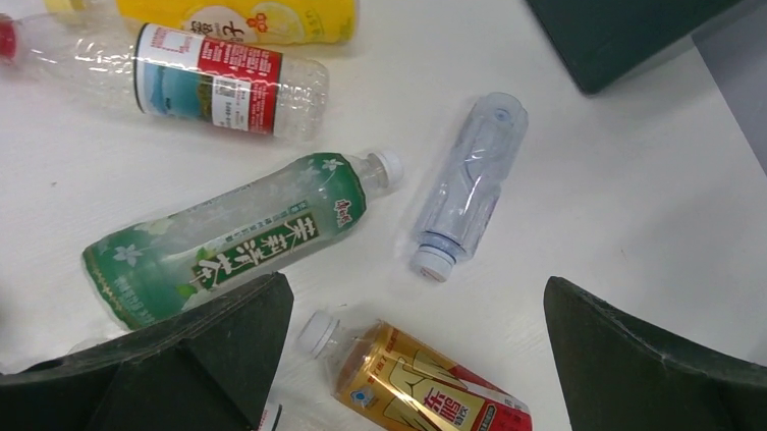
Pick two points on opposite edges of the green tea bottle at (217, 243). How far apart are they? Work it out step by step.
Real size ≈ 21.5 cm
Opposite edges: (97, 293), (401, 169)
Size in pixels = √((401 - 97)² + (293 - 169)²) = 328 px
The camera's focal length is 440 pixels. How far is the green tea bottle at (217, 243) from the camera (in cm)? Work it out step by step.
Depth = focal length · real size / size in pixels = 440 · 21.5 / 328 = 28.8 cm
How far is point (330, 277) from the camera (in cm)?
36.2
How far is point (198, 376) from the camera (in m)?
0.091
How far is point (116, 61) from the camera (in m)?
0.294
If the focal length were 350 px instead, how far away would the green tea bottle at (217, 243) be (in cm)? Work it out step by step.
Depth = focal length · real size / size in pixels = 350 · 21.5 / 328 = 22.9 cm
